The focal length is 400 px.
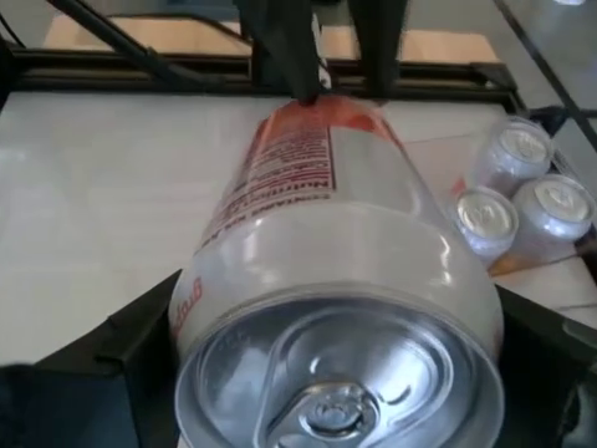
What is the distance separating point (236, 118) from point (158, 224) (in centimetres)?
19.3

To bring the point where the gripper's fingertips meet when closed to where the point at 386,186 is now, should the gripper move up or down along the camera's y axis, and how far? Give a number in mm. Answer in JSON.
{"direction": "up", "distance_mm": 26}

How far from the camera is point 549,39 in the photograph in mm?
2365

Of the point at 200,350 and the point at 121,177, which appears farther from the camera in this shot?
the point at 121,177

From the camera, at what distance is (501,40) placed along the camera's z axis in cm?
230.6

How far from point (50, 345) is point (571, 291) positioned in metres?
0.553

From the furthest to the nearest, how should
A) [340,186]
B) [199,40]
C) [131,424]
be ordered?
[199,40]
[340,186]
[131,424]

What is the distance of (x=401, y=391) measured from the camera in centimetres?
7.7

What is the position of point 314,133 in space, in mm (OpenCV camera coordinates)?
(4, -25, 110)

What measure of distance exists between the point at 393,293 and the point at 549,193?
1.232 ft

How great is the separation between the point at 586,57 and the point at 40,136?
9.116ft

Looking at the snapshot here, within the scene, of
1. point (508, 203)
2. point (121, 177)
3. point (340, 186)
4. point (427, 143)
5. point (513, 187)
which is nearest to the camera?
point (340, 186)

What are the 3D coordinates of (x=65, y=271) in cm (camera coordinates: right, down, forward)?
(-24.1, 4.9, 41.1)

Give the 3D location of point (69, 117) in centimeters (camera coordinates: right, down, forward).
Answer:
(-30.5, -14.1, 52.7)

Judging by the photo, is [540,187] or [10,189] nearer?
[540,187]

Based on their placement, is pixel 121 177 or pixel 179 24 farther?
pixel 179 24

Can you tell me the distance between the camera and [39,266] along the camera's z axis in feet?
1.350

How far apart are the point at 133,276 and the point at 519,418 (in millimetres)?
401

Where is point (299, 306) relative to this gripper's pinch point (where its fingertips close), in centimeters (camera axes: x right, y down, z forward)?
(-0.8, -0.4, -4.1)

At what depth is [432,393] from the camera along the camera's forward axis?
0.256 feet

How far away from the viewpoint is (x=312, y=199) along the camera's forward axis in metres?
0.081

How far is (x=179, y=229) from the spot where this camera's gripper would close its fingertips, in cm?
37.3

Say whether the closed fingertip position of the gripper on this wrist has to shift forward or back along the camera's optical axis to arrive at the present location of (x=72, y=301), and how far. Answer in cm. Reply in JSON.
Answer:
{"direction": "forward", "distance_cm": 28.6}

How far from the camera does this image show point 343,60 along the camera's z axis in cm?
62.8

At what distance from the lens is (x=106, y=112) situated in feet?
1.767

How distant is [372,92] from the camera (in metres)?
0.157
